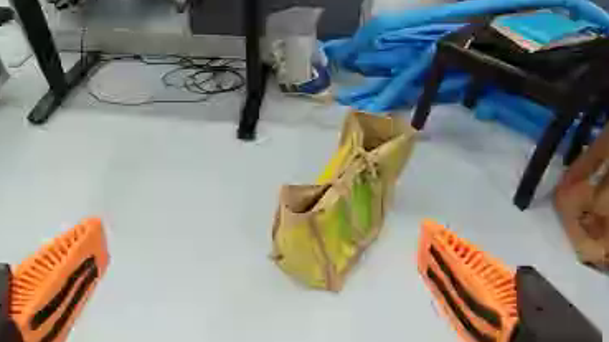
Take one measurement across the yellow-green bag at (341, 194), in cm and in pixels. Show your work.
Actual span ≈ 53.9 cm
Edge pixels: (285, 274), (398, 115)
Apparent span = √((398 − 285)² + (274 − 115)²) = 195 px
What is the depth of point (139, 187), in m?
1.350
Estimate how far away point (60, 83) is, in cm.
172.5
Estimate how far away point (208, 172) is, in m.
1.408
